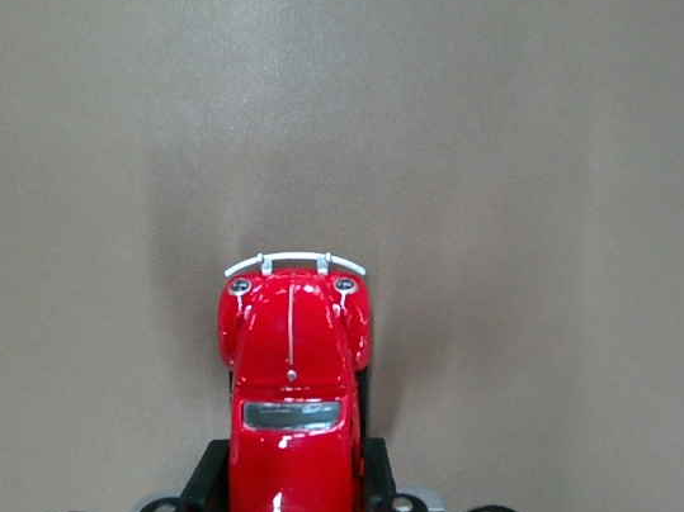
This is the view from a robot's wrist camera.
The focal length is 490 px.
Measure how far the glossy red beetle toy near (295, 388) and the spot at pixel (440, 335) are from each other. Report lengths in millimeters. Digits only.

54

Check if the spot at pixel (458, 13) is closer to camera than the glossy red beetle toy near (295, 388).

No.

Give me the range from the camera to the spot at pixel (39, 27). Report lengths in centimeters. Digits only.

15.1

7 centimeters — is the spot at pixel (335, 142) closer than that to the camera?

No.

